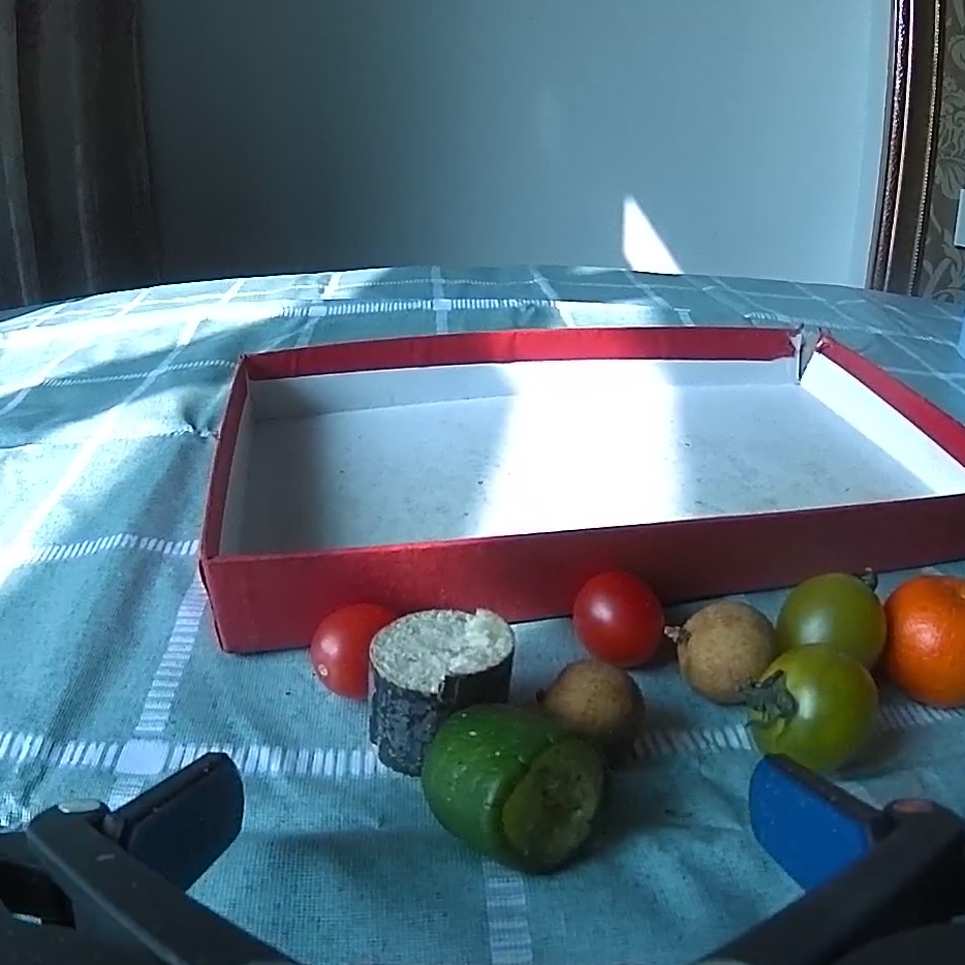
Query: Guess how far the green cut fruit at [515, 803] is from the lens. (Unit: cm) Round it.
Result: It's about 15 cm away.
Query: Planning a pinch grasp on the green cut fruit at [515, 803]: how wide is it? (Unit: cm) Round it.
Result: Roughly 4 cm.
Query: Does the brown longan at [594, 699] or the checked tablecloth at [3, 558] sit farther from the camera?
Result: My answer is the checked tablecloth.
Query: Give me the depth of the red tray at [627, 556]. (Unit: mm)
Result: Its depth is about 226 mm.
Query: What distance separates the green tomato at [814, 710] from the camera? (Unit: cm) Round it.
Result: Its depth is about 17 cm.
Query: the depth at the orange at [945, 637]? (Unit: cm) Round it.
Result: 19 cm from the camera.
